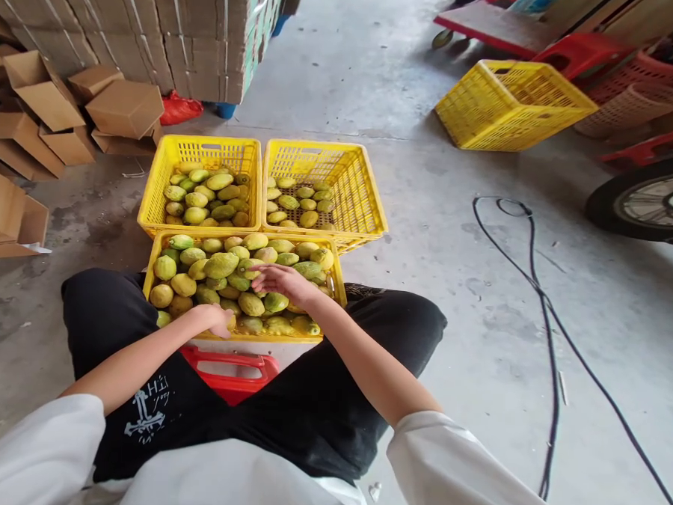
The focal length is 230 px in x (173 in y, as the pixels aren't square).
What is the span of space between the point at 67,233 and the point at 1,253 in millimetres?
233

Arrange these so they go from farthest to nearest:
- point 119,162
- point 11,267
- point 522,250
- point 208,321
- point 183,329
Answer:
point 522,250, point 119,162, point 11,267, point 208,321, point 183,329

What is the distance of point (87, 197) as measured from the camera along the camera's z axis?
2.126 ft

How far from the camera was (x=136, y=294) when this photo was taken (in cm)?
29.7

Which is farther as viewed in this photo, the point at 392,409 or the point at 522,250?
the point at 522,250

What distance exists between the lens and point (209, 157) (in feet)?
2.507

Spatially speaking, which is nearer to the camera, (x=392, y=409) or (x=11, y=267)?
(x=392, y=409)

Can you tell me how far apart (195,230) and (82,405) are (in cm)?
50.5

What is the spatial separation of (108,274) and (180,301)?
241 mm

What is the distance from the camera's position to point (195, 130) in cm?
102.5

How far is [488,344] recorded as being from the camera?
43.21 inches

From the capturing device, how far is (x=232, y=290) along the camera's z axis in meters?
0.551

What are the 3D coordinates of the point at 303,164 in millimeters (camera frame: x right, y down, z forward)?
(-119, -456, 953)

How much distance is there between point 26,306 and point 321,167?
4.250 feet

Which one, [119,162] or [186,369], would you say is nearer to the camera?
[186,369]

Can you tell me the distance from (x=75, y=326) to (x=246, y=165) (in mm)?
882

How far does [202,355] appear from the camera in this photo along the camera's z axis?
0.545 m

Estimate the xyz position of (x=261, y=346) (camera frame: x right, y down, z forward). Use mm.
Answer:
(-217, 394, 714)

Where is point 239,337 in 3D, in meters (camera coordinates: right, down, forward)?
(-0.192, 0.245, 0.469)

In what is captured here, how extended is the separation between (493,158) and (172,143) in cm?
165.5

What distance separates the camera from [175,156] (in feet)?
2.317

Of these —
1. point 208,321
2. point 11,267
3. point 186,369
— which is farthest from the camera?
point 11,267

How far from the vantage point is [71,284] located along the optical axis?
22.0cm
